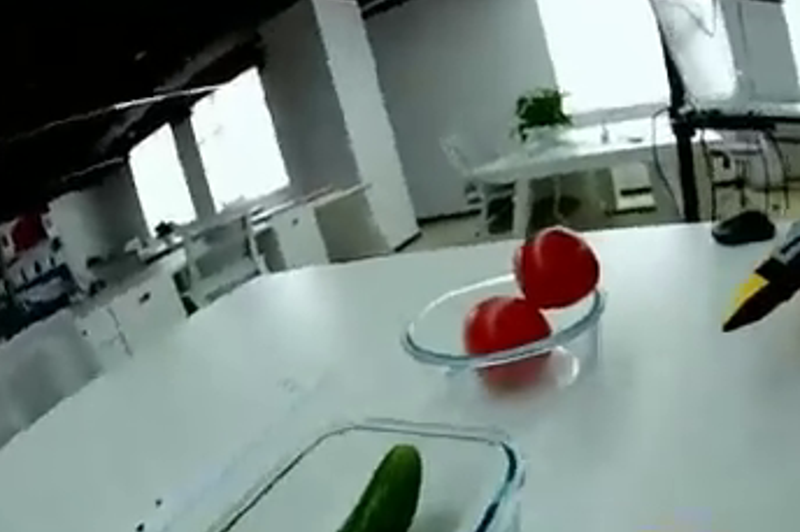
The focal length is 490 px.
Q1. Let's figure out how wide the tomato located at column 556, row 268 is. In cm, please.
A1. Approx. 6.6 cm.

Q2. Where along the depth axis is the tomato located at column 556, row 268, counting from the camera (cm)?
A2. Approx. 37.2 cm.

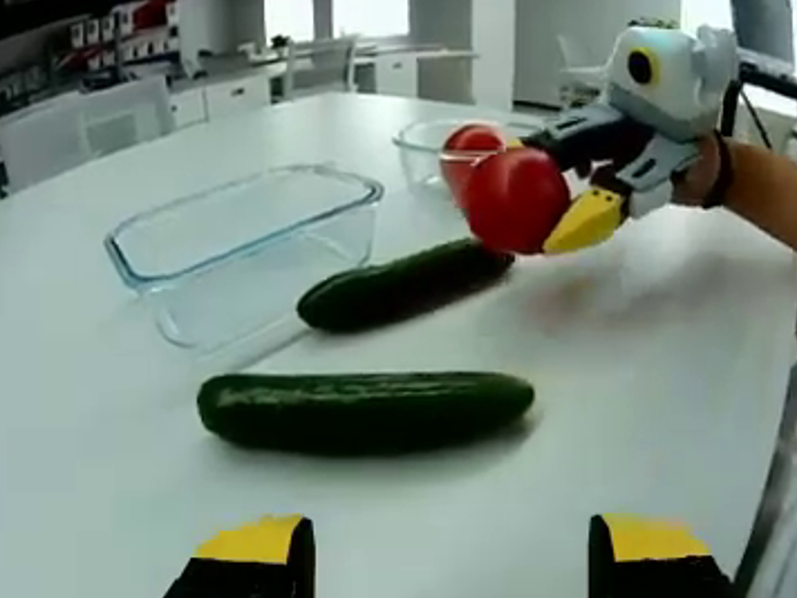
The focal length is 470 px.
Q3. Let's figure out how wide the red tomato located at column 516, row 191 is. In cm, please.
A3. Approx. 5.7 cm.

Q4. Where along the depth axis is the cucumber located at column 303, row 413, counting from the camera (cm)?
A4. Approx. 19.3 cm.

